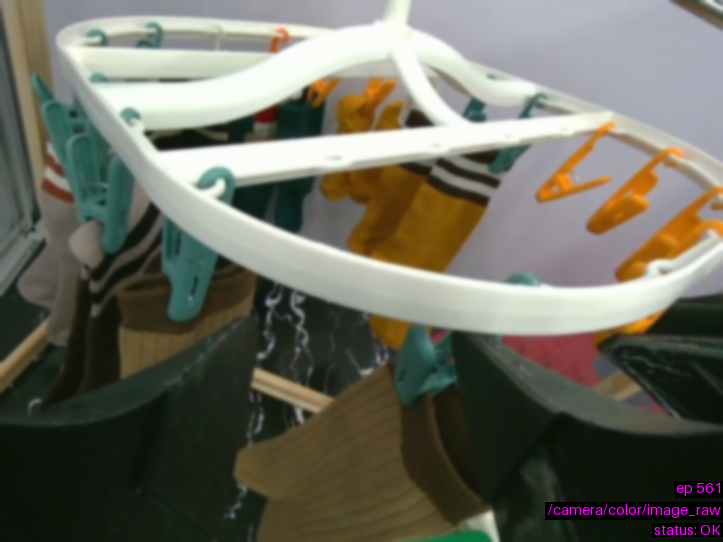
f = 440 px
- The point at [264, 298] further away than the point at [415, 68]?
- Yes.
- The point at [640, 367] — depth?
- Approx. 20.9 centimetres.
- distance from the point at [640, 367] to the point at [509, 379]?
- Approx. 15.3 centimetres.
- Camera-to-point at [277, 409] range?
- Approx. 58.4 centimetres.
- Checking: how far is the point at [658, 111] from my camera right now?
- Approx. 58.5 centimetres.
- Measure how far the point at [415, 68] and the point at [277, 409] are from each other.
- Approx. 46.6 centimetres.
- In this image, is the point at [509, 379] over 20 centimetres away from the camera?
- No.
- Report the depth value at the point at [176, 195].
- Approx. 12.6 centimetres.
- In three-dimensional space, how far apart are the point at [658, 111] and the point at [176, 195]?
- Approx. 67.3 centimetres.
